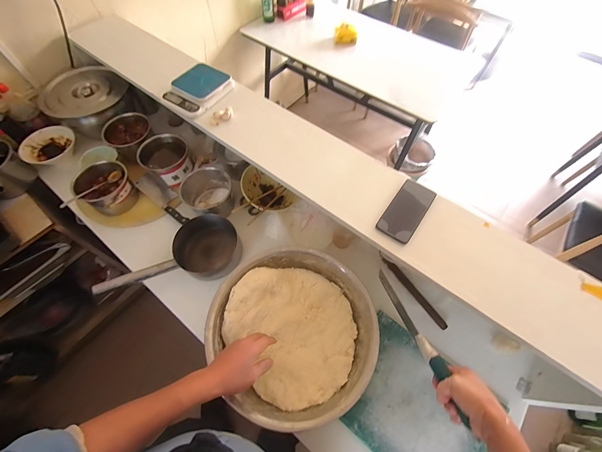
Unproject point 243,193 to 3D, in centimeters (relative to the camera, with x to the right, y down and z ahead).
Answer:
(-17.6, -9.9, 84.3)

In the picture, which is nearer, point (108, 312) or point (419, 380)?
point (419, 380)

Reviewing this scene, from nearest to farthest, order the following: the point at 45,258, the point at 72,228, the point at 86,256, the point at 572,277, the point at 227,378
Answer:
the point at 227,378 < the point at 572,277 < the point at 45,258 < the point at 72,228 < the point at 86,256

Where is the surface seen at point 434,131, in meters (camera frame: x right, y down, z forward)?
(1.007, -0.710, 2.066)

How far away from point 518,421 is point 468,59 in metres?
2.166

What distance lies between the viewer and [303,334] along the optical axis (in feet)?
2.195

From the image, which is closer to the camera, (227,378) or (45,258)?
(227,378)

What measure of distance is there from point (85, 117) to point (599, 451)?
2185 millimetres

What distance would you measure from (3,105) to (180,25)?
712 mm

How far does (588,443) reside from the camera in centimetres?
107.3

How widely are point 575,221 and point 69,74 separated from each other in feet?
6.820

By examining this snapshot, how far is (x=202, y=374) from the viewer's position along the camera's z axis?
1.472ft

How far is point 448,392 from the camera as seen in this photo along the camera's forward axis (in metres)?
0.462

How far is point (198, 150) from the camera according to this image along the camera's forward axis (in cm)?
96.4

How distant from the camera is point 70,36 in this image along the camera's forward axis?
2.882 ft

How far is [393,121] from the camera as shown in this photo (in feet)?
6.466

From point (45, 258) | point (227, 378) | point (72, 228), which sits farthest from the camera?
point (72, 228)

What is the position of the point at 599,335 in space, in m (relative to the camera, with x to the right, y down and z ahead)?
(0.535, 0.195, 0.492)

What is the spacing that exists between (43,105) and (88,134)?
0.163 m

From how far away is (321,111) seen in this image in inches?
80.06

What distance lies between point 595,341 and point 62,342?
1.654 m

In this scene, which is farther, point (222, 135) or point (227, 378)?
point (222, 135)

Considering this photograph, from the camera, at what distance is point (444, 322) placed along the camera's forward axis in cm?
71.0
